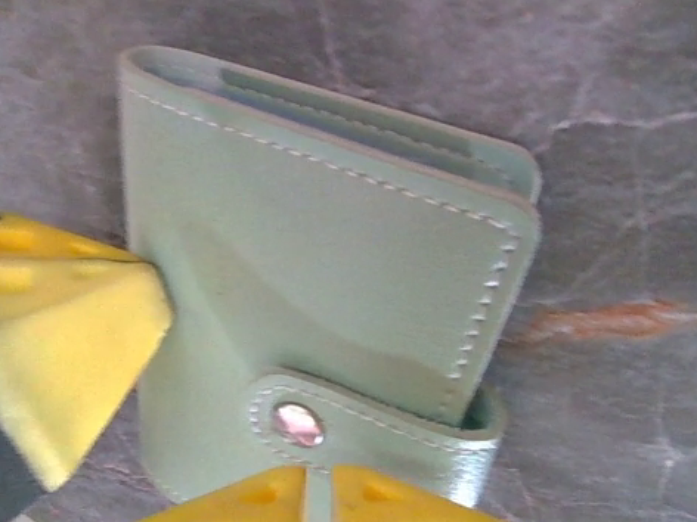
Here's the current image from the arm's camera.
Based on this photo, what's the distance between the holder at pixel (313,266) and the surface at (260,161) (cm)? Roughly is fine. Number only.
2

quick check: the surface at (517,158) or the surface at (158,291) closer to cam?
surface at (517,158)

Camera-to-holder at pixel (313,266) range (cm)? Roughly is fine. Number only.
9

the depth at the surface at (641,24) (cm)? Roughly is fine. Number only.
7

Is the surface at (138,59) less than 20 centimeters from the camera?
Yes

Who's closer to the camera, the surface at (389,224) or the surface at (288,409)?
surface at (389,224)

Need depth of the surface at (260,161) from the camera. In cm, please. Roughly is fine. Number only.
9

